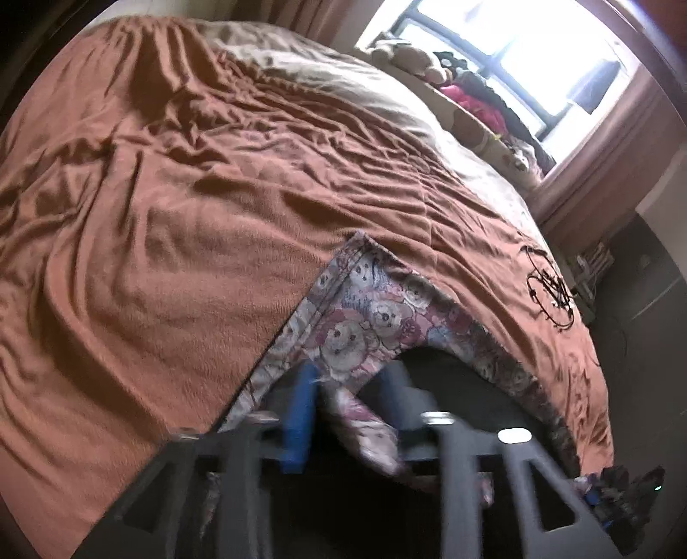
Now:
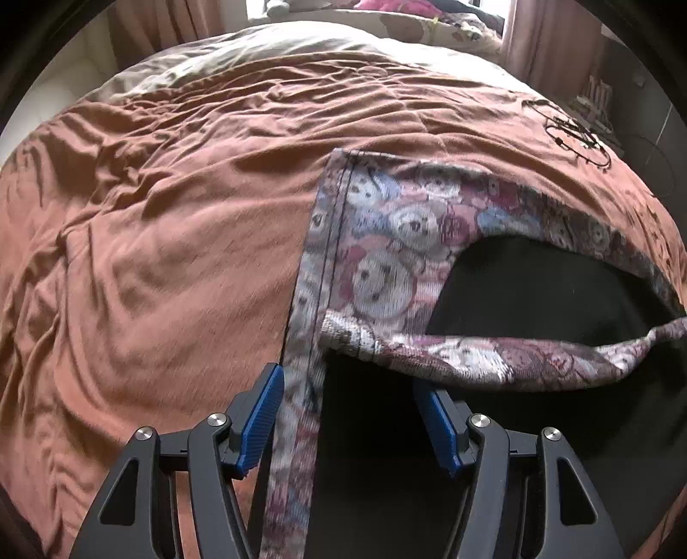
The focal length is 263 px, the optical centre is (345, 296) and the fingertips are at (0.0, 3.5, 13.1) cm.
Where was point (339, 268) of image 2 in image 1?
[323, 321]
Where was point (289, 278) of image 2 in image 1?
[286, 309]
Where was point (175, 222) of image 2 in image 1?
[219, 211]
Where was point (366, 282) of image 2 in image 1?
[335, 339]
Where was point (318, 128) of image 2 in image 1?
[353, 198]
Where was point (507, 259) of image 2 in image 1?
[435, 367]
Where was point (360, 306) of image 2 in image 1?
[324, 353]
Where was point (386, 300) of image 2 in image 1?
[343, 357]
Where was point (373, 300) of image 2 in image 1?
[335, 353]
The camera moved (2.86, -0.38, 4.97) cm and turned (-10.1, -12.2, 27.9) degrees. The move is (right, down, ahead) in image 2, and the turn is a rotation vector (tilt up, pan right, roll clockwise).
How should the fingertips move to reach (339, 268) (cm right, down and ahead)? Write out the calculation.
Same point in image 1: (323, 321)
Lens distortion: small
Corrected for the turn = (323, 321) rotated by (10.1, 12.2, -27.9) degrees = (380, 270)
Disparity in x = 380 - 339 = 41 px
Pixels from centre = 380 - 345 = 35 px
Depth = (focal length * move right - pixels from centre * move ahead) / disparity = (263 * 2.86 - 35 * 4.97) / 41 = (752.18 - 173.95) / 41 = 578.23 / 41 = 14.1 cm
Right of the camera = (x - centre x) * depth / focal length = (339 - 345) * 14.1 / 263 = -0.3 cm
Down from the camera = (y - centre y) * depth / focal length = (268 - 296) * 14.1 / 263 = -1.5 cm
From the fingertips = (right, down, depth) - fingertips = (-0.3, -1.5, 14.1) - (0.0, 3.5, 13.1) = (-0.3, -5.0, 1.0) cm
Between the fingers? no
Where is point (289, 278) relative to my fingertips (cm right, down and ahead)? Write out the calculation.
Same point in image 1: (286, 309)
Lens distortion: small
Corrected for the turn = (286, 309) rotated by (10.1, 12.2, -27.9) degrees = (343, 277)
Disparity in x = 343 - 289 = 54 px
Pixels from centre = 343 - 345 = -2 px
Depth = (focal length * move right - pixels from centre * move ahead) / disparity = (263 * 2.86 - (-2) * 4.97) / 54 = (752.18 - (-9.94)) / 54 = 762.12 / 54 = 14.1 cm
Right of the camera = (x - centre x) * depth / focal length = (289 - 345) * 14.1 / 263 = -3.0 cm
Down from the camera = (y - centre y) * depth / focal length = (278 - 296) * 14.1 / 263 = -1.0 cm
From the fingertips = (right, down, depth) - fingertips = (-3.0, -1.0, 14.1) - (0.0, 3.5, 13.1) = (-3.0, -4.5, 1.0) cm
Between the fingers? no
